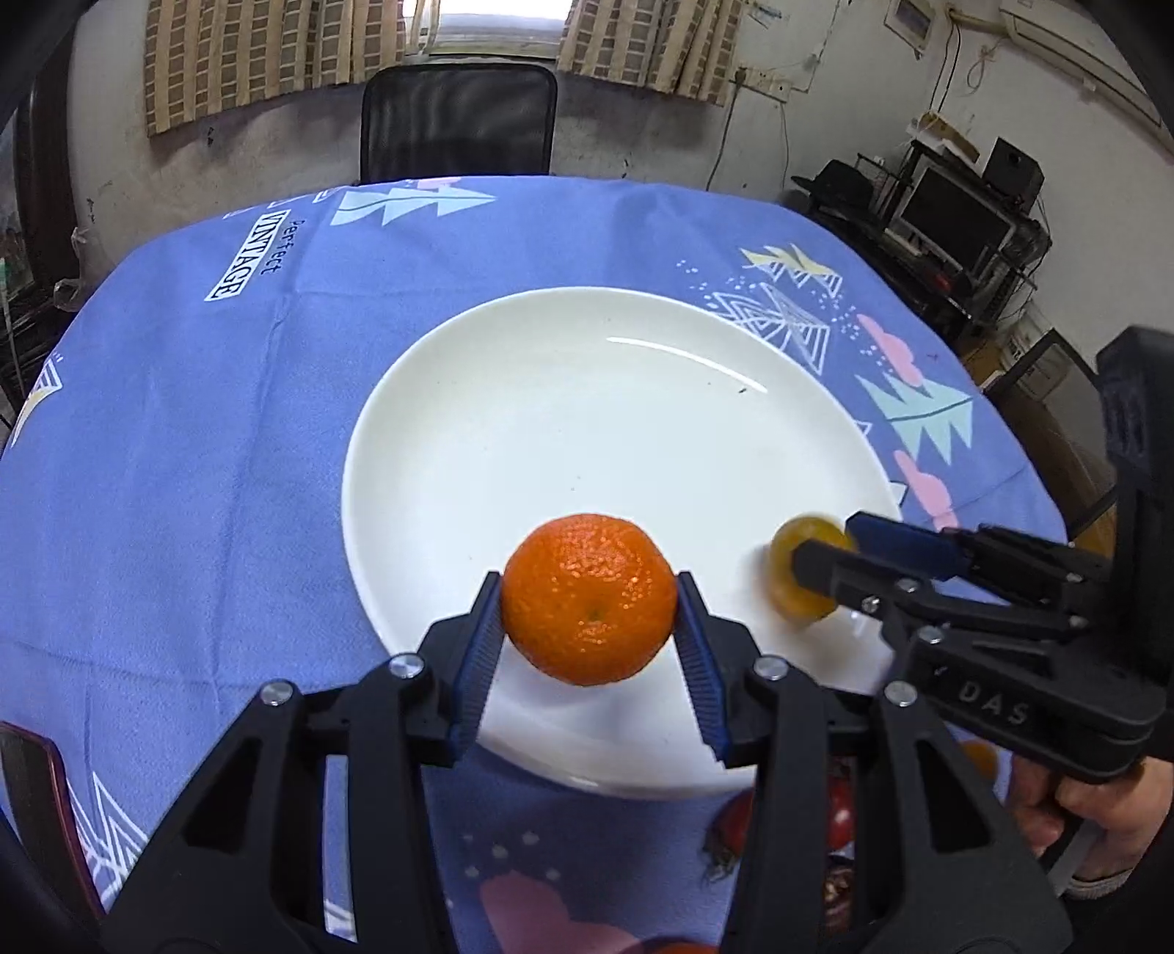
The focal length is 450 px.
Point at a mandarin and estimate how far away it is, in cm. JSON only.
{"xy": [588, 591], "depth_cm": 9.2}
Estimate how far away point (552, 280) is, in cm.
30.5
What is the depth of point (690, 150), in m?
1.084
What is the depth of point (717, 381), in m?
0.255
